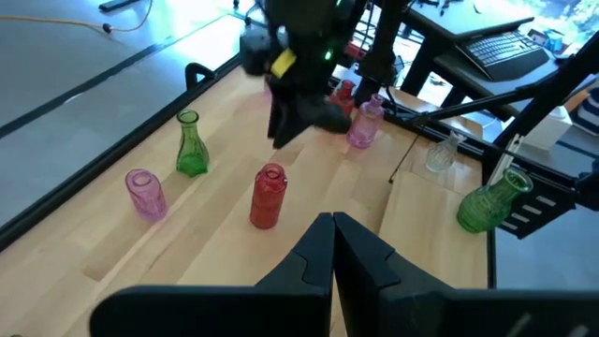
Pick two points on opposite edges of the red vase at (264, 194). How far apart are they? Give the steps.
True span ~ 4.8 cm
Edge pixels: (253, 192), (282, 199)
Span in the image = sqrt((282 - 253)**2 + (199 - 192)**2) = 30 px
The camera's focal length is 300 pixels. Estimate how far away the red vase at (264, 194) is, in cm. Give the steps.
Depth = focal length * true span / span in the image = 300 * 4.8 / 30 = 48.0 cm
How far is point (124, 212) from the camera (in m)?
0.510
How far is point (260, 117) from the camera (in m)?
0.734
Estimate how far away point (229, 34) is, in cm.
261.6
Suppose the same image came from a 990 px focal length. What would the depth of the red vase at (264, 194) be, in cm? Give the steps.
Depth = focal length * true span / span in the image = 990 * 4.8 / 30 = 158.4 cm
